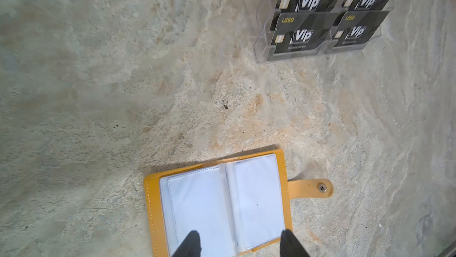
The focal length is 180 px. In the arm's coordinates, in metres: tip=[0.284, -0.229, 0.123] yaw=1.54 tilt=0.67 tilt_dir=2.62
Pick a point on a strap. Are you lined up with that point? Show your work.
Strap: at (317, 188)
Going straight down, the gripper lands at: (207, 195)
Gap right in the image ≈ 0.128 m
Gap up in the image ≈ 0.001 m
Image right, in the arm's axes = (cos(yaw), sin(yaw)) = (cos(1.54), sin(1.54)) = (0.031, 1.000)
Image up, in the arm's axes = (-sin(yaw), cos(yaw)) = (-1.000, 0.031)
Move = gap right × image right + gap up × image up = 0.128 × (0.031, 1.000) + 0.001 × (-1.000, 0.031) = (0.003, 0.128) m
Goal = tip + move = (0.284, -0.229) + (0.003, 0.128) = (0.287, -0.101) m
Distance to move = √(0.003² + 0.128²) = 0.128 m
Lined up (within 0.02 m)? 0.128 ≥ 0.02, so no
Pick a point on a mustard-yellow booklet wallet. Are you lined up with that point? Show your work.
Mustard-yellow booklet wallet: at (226, 198)
Going straight down, the gripper lands at: (207, 195)
Gap right in the image ≈ 0.020 m
Gap up in the image ≈ -0.005 m
Image right, in the arm's axes = (cos(yaw), sin(yaw)) = (cos(1.54), sin(1.54)) = (0.031, 1.000)
Image up, in the arm's axes = (-sin(yaw), cos(yaw)) = (-1.000, 0.031)
Move = gap right × image right + gap up × image up = 0.020 × (0.031, 1.000) + (-0.005) × (-1.000, 0.031) = (0.006, 0.020) m
Goal = tip + move = (0.284, -0.229) + (0.006, 0.020) = (0.290, -0.209) m
Distance to move = √(0.006² + 0.020²) = 0.021 m
Lined up (within 0.02 m)? 0.021 ≥ 0.02, so no
